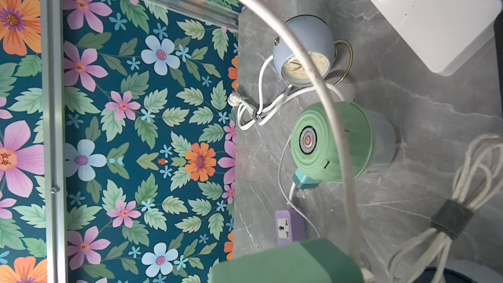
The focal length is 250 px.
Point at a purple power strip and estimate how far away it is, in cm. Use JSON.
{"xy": [289, 220], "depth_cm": 44.0}
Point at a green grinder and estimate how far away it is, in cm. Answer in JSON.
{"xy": [370, 134], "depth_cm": 26.3}
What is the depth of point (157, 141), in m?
0.654
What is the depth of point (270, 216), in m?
0.543
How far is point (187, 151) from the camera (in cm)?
69.8
